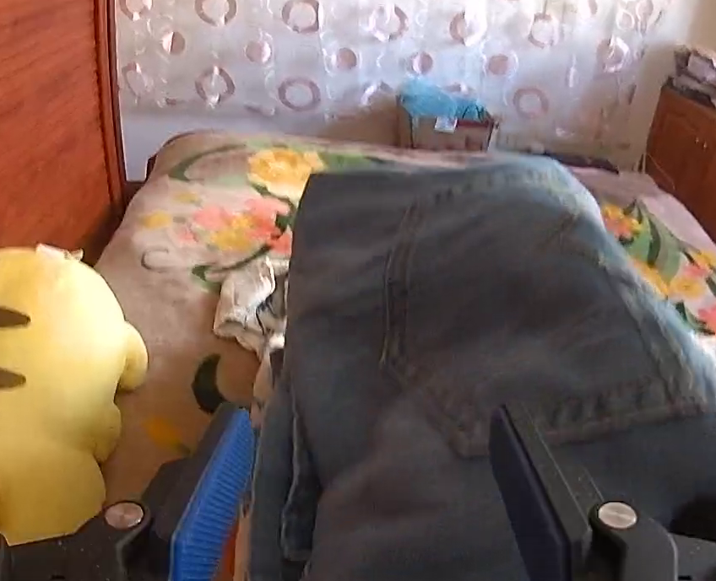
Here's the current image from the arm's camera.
Input: Could you figure out which of the point at x=192, y=104 and the point at x=137, y=219 is farther away?
Output: The point at x=192, y=104.
Input: Please tell me the depth of the point at x=393, y=31 as seen from the camera. Report lengths in mm.
Output: 1702 mm.
Input: The point at x=25, y=416 or the point at x=667, y=578, farther from camera?
Output: The point at x=25, y=416.
Input: Which sits closer to the camera, the point at x=176, y=87 or the point at x=674, y=556, in this frame?
Output: The point at x=674, y=556.
Input: Determine the distance from the point at x=176, y=87 to the point at x=25, y=416. Report lengths in mm.
Output: 1682 mm.
